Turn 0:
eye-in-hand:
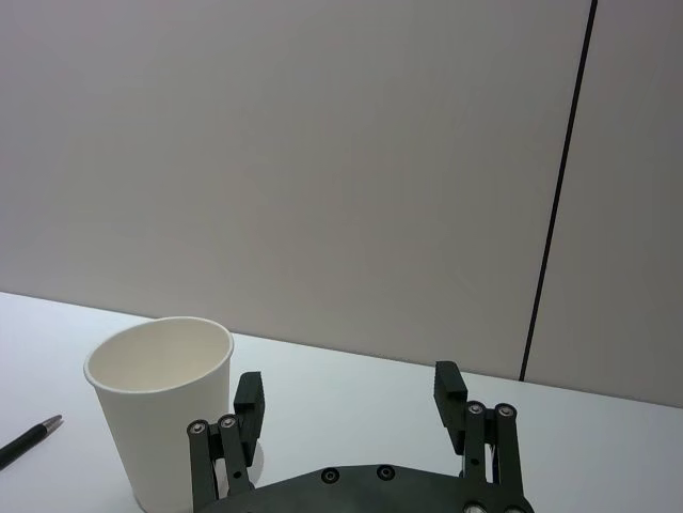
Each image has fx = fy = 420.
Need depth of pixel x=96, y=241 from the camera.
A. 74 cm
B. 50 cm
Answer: B. 50 cm
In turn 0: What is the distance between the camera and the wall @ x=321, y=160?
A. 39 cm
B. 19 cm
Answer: A. 39 cm
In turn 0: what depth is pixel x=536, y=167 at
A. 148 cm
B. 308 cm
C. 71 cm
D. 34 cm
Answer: D. 34 cm
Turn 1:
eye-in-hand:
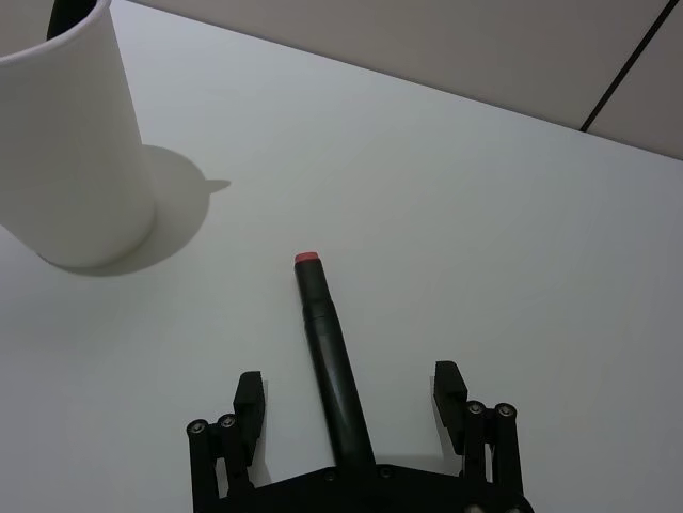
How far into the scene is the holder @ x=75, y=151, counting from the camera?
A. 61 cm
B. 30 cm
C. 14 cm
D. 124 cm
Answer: C. 14 cm
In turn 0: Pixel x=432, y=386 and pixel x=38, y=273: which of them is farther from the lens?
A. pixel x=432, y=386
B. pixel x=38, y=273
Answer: B. pixel x=38, y=273
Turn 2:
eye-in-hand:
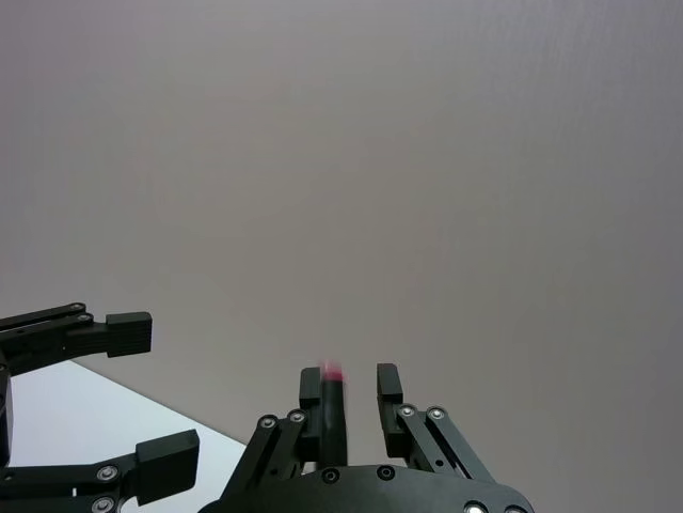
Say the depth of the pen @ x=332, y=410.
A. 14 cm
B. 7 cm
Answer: A. 14 cm
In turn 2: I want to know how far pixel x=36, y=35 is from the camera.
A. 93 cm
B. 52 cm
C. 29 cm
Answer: B. 52 cm
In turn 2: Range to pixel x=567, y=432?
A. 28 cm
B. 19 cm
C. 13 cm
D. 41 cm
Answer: A. 28 cm
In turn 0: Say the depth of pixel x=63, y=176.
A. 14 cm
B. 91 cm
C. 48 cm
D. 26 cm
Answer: C. 48 cm
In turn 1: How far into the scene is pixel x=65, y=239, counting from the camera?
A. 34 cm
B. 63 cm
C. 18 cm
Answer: C. 18 cm
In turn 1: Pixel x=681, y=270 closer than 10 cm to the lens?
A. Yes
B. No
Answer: B. No
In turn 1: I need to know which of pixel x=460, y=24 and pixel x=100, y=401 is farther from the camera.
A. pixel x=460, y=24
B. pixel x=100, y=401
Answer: A. pixel x=460, y=24
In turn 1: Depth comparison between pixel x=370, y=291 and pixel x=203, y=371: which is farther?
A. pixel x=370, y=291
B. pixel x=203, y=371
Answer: A. pixel x=370, y=291
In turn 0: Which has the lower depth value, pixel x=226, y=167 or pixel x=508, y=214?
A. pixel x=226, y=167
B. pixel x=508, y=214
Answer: B. pixel x=508, y=214
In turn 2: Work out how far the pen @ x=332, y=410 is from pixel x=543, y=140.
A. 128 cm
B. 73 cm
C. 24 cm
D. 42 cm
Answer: C. 24 cm
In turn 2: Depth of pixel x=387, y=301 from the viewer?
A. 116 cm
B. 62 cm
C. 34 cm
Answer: C. 34 cm
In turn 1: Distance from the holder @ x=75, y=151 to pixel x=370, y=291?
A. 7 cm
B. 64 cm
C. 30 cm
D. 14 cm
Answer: D. 14 cm
